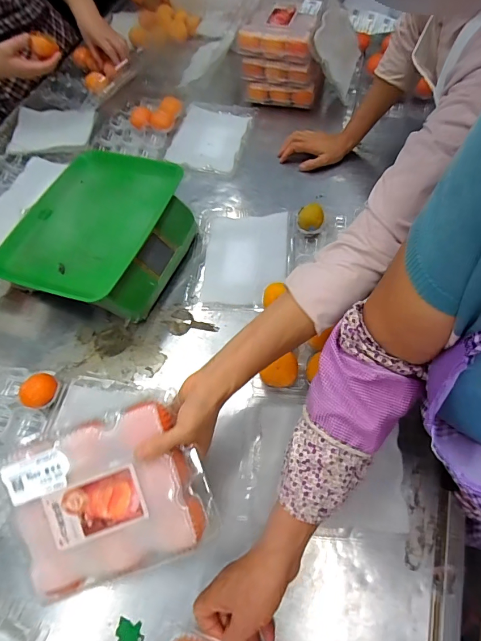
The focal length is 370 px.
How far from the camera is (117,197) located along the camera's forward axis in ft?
2.23

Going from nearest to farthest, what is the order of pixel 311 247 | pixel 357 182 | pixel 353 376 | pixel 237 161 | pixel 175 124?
1. pixel 353 376
2. pixel 311 247
3. pixel 357 182
4. pixel 237 161
5. pixel 175 124

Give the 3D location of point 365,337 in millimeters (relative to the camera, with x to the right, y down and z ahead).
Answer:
(116, 15, 335)

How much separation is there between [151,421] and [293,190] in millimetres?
560

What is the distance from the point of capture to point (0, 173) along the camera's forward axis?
34.91 inches

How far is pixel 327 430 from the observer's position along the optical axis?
35.1 centimetres

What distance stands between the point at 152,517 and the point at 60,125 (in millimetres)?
1021

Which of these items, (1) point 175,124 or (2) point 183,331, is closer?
(2) point 183,331

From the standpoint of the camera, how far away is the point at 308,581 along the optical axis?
0.45m

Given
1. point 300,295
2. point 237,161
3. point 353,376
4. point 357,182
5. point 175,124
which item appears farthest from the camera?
point 175,124

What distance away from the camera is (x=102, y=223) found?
2.151 ft

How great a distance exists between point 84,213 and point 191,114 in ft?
1.40

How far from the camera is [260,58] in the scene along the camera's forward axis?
0.84m

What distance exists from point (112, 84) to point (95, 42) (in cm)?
10.7

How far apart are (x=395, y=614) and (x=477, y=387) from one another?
336 millimetres

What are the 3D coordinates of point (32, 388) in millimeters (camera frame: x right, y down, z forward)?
(-303, 98, 576)

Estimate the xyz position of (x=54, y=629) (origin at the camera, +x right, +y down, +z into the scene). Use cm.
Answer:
(-22.0, 36.9, 47.5)

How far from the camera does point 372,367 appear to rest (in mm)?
326

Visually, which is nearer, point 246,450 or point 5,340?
point 246,450

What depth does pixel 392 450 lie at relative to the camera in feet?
1.56

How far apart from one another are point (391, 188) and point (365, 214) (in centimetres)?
3.9

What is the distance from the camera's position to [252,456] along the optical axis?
1.661ft

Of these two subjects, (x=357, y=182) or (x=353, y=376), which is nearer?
(x=353, y=376)
